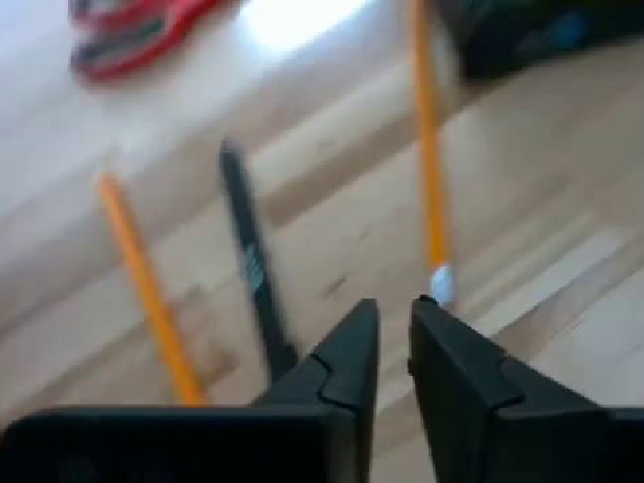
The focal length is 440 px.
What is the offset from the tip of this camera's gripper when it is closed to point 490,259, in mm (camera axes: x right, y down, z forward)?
(48, -13, 62)

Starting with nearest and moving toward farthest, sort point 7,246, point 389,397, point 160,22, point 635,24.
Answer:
1. point 389,397
2. point 635,24
3. point 7,246
4. point 160,22

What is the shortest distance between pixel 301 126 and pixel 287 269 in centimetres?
7.4

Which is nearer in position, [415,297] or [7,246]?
[415,297]

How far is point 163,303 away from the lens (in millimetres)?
200

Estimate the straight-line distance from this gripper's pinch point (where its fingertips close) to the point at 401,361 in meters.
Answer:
0.063

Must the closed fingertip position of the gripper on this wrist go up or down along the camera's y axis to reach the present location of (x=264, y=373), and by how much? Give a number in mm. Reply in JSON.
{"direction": "down", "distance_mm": 33}

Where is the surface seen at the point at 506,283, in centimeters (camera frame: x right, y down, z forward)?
(7.3, 1.7, 16.5)

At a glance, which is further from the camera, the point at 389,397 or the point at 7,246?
the point at 7,246

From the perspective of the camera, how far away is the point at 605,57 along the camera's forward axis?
0.619 ft

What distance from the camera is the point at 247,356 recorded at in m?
0.181

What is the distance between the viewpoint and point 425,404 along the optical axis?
8.7 centimetres

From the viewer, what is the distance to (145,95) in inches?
9.92

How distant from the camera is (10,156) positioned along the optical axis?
0.260 metres

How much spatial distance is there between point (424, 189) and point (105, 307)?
155 mm

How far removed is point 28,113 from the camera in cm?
27.0

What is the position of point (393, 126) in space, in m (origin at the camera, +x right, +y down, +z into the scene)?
(0.034, -0.054, 0.204)

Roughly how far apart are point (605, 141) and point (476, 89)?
61 millimetres

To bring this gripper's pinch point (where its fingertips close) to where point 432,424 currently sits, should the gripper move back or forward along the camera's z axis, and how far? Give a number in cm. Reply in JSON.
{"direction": "back", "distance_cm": 2.4}

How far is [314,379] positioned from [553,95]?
185 mm

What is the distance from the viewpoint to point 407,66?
21.4 centimetres

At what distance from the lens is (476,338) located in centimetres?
7.9

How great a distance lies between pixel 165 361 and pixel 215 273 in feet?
0.139

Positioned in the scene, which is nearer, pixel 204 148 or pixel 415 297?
pixel 415 297

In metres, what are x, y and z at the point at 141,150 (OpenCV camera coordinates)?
(-0.094, -0.048, 0.237)

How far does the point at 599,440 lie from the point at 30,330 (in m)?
0.240

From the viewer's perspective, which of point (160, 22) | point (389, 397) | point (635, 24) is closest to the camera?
point (389, 397)
